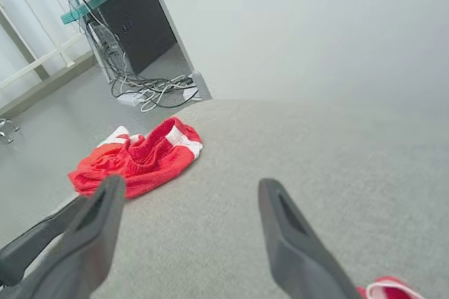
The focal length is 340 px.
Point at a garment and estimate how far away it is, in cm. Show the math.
Pixel: (149, 159)
Edge pixels: (76, 189), (192, 128)
Apparent size = √((192 − 76)² + (189 − 128)²) = 131 px
Actual size ≈ 18.0 cm
Distance = focal length × actual size / apparent size = 340 × 18.0 / 131 = 46.7 cm
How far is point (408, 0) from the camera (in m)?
0.542
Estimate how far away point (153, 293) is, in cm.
31.8
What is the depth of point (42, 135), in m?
2.296
